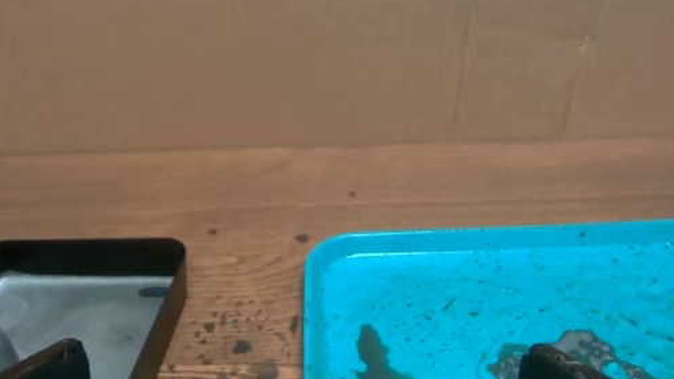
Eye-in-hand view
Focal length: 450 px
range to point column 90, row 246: 13.7 in
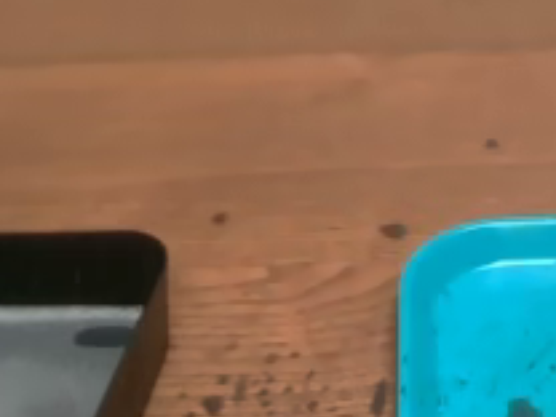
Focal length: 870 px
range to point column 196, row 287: 15.9 in
